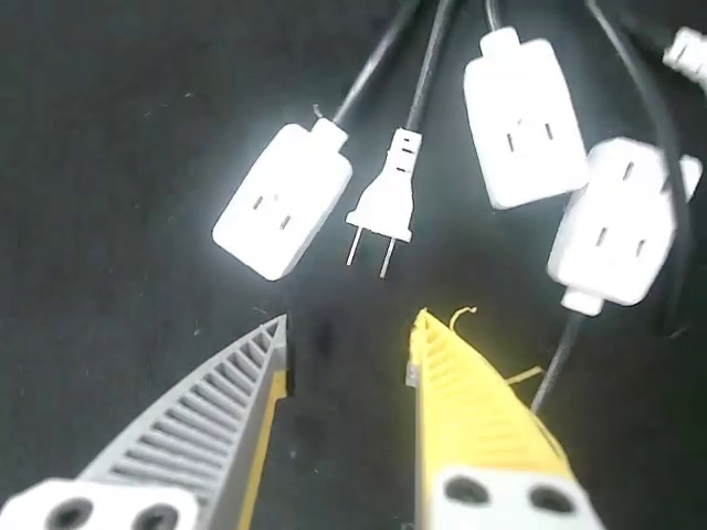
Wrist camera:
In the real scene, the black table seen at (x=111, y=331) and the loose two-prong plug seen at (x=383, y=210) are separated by 12.1cm, point to point.
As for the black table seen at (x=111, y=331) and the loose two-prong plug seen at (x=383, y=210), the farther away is the black table.
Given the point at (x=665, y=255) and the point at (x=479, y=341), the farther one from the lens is the point at (x=479, y=341).
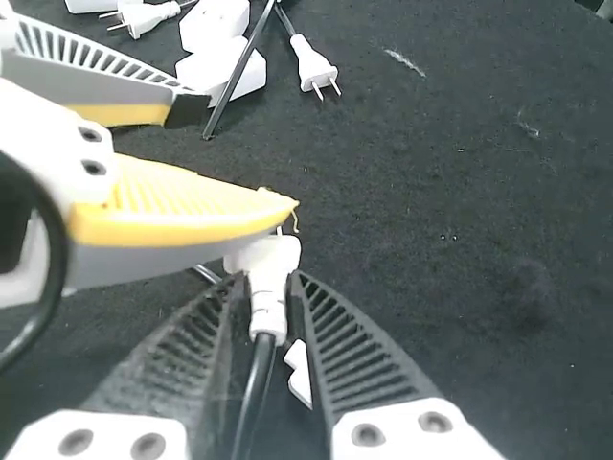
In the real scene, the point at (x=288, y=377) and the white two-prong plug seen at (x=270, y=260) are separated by 9.3cm, point to point.
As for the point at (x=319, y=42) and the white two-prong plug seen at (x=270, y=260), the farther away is the point at (x=319, y=42).
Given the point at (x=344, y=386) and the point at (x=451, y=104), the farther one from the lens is the point at (x=451, y=104).
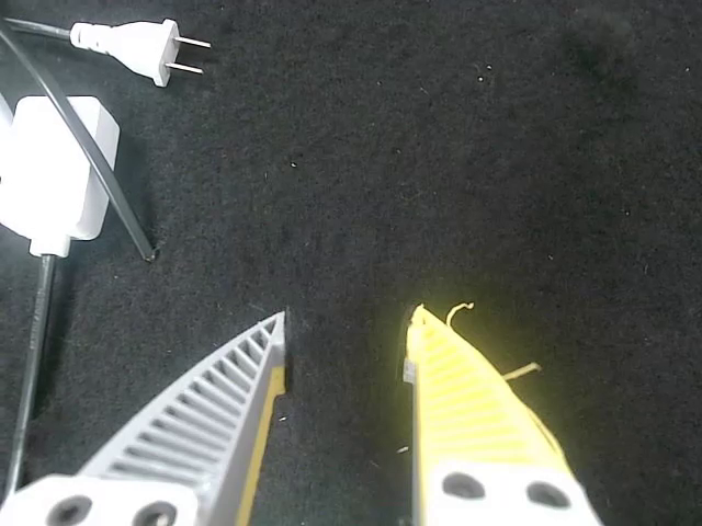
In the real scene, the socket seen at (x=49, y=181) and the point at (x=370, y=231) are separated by 10.9cm, point to point.
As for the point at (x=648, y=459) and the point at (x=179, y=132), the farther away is the point at (x=179, y=132).
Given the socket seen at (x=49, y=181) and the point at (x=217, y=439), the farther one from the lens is the socket seen at (x=49, y=181).
